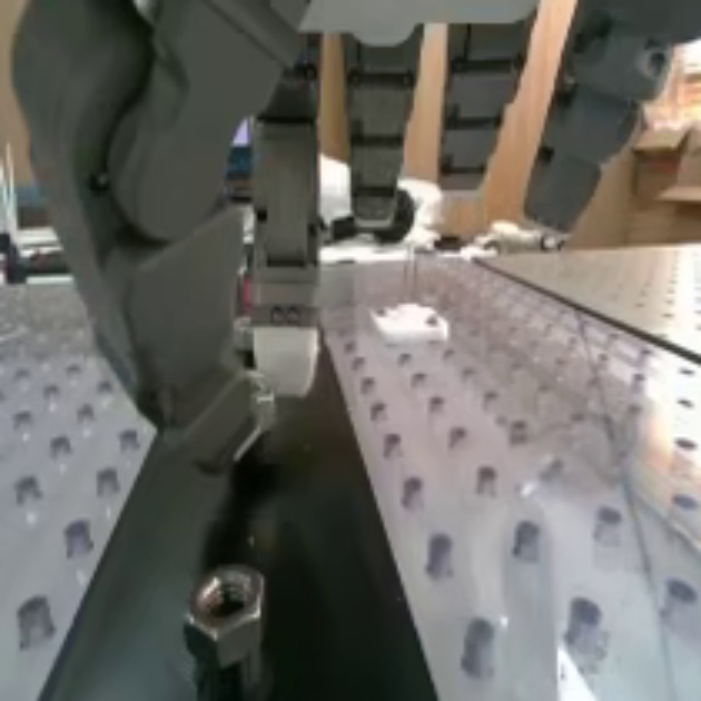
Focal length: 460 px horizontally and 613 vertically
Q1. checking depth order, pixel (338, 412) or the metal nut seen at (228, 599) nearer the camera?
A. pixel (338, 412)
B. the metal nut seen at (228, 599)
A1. B. the metal nut seen at (228, 599)

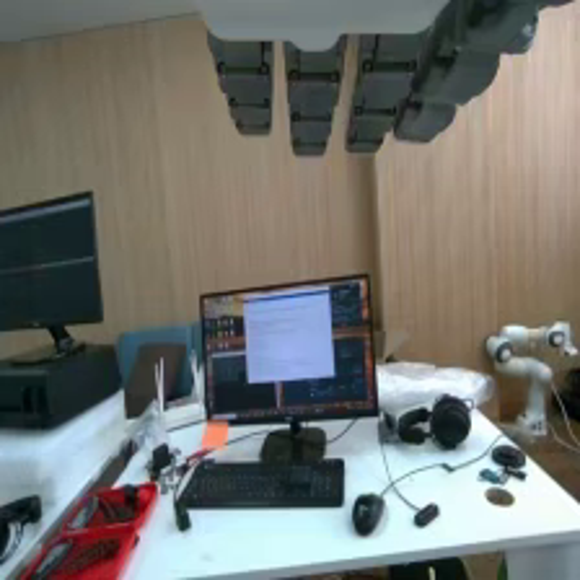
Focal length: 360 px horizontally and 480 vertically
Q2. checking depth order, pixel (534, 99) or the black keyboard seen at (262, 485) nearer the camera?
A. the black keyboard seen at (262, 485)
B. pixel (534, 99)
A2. A. the black keyboard seen at (262, 485)

